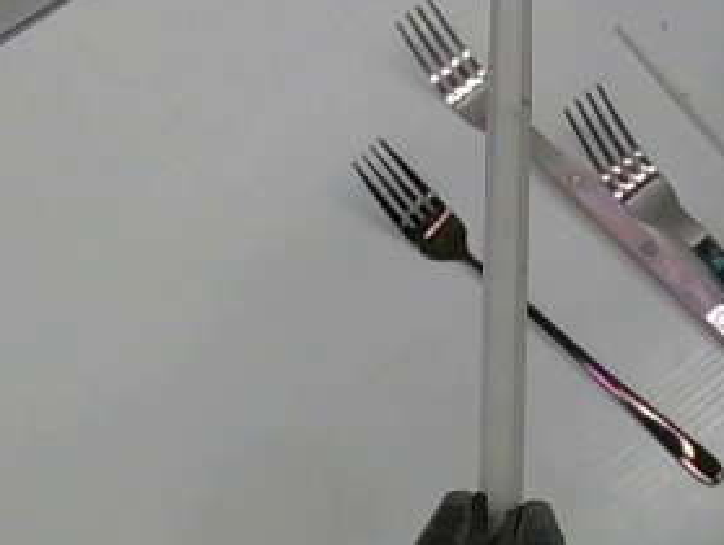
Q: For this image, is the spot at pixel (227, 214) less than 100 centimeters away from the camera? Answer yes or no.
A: yes
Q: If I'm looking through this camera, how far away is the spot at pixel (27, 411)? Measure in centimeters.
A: ~46 centimeters
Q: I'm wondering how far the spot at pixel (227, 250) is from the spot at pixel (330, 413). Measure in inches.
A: ~4 inches
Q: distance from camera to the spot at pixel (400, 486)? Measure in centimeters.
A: ~43 centimeters
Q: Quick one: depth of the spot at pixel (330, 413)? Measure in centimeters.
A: ~44 centimeters
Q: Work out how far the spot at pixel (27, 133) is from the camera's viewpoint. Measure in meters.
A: ~0.51 meters
